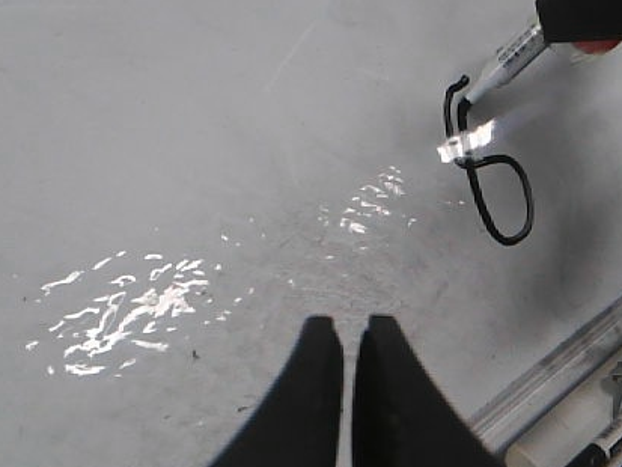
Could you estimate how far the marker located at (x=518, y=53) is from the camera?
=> 32.8 cm.
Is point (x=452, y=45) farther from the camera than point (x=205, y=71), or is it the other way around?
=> Point (x=452, y=45).
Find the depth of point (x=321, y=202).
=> 31.0 cm.
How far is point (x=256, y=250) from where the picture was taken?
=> 29.3 cm.
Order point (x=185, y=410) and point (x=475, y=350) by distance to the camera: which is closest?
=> Point (x=185, y=410).
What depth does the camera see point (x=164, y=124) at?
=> 27.9 cm.
